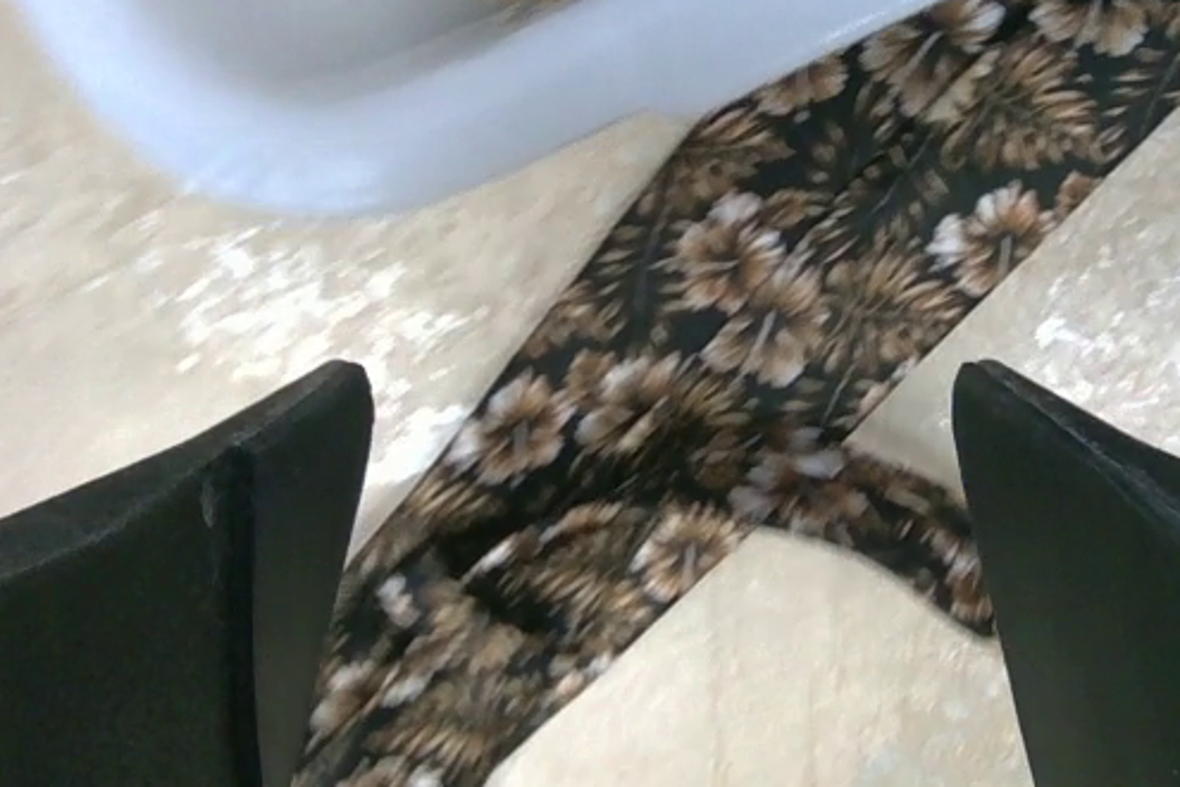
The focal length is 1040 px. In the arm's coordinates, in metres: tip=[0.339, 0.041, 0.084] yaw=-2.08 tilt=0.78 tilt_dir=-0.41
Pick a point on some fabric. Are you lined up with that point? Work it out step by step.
Fabric: pixel (852, 199)
Going straight down, the gripper lands at: (698, 305)
Offset right in the image: about 0.032 m
Offset up in the image: about 0.023 m
Image right, in the arm's axes = (cos(yaw), sin(yaw)) = (cos(-2.08), sin(-2.08)) = (-0.487, -0.873)
Image up, in the arm's axes = (-sin(yaw), cos(yaw)) = (0.873, -0.487)
Move = offset right * image right + offset up * image up = 0.032 * (-0.487, -0.873) + 0.023 * (0.873, -0.487) = (0.004, -0.039) m
Target = tip + move = (0.339, 0.041) + (0.004, -0.039) = (0.343, 0.002) m
Length of the move = sqrt(0.004^2 + (-0.039)^2) = 0.039 m
Lined up (within 0.02 m)? 0.039 >= 0.02, so no
